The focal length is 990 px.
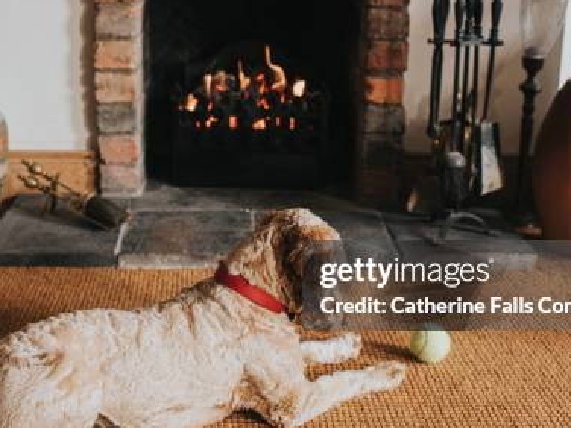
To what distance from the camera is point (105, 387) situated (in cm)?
186

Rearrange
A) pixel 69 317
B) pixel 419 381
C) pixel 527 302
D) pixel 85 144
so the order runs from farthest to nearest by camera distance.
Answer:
pixel 85 144, pixel 527 302, pixel 419 381, pixel 69 317

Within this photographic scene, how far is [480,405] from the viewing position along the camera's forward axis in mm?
2219

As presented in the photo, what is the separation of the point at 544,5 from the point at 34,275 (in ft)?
5.46

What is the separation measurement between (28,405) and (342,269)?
0.74m

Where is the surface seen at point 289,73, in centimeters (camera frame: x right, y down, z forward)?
(1, -49, 343)

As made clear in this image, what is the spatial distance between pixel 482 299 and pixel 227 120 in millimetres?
1083

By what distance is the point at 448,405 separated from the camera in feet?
7.25

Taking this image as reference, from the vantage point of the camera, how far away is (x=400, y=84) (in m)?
3.20

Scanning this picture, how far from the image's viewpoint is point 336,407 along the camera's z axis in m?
2.18

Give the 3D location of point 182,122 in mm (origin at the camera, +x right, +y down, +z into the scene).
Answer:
(-349, -313, 3343)

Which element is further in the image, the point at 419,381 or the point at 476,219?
the point at 476,219

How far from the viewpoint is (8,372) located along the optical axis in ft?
5.79

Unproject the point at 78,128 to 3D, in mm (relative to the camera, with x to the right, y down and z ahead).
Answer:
(-693, -287, 3264)

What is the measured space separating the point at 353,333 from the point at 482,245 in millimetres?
682

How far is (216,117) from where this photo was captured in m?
3.36

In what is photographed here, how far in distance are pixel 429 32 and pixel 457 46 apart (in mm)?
275

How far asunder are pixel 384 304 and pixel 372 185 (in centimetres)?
62

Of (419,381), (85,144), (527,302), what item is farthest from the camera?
(85,144)

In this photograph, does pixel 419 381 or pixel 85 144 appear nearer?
pixel 419 381

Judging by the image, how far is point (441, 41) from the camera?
291 cm

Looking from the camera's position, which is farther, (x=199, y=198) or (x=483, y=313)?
(x=199, y=198)

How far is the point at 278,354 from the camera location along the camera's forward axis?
201 centimetres
